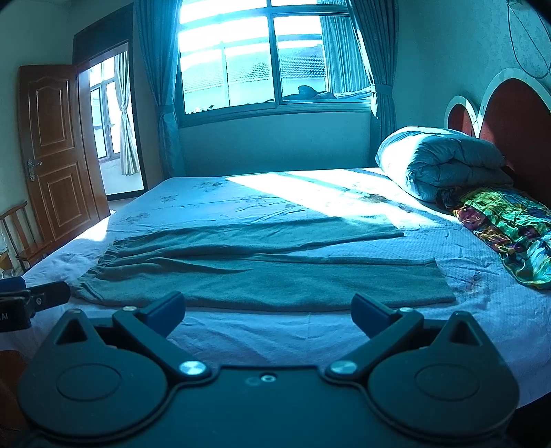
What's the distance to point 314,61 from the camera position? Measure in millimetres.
Depth: 2646 mm.
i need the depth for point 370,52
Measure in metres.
It's roughly 1.454 m from the lens.
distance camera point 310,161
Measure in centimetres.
It's 191.3 cm away.
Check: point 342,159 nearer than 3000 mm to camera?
yes
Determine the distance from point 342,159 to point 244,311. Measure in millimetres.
It's about 1744 mm.
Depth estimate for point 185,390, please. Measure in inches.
Around 1.9 in.
